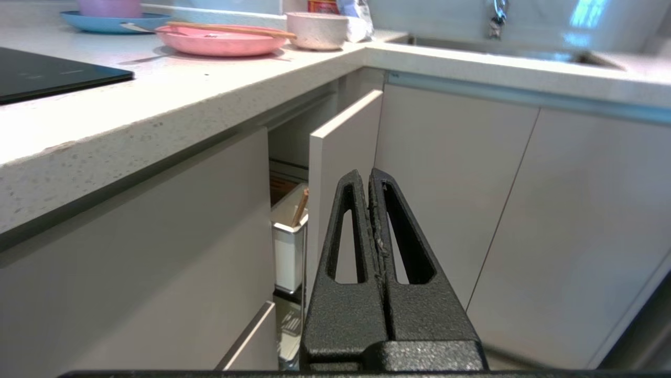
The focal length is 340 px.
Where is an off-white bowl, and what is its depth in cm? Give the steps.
Pixel: (317, 28)
Opposite edges: (287, 29), (347, 33)
Apparent span = sqrt((347 - 287)^2 + (33 - 29)^2) = 60 px
Real span: about 10.7 cm
Distance from the camera = focal length * real span / apparent span = 340 * 10.7 / 60 = 60.6 cm
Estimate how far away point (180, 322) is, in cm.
40.6
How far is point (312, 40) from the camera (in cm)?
59.6
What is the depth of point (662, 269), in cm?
69.6
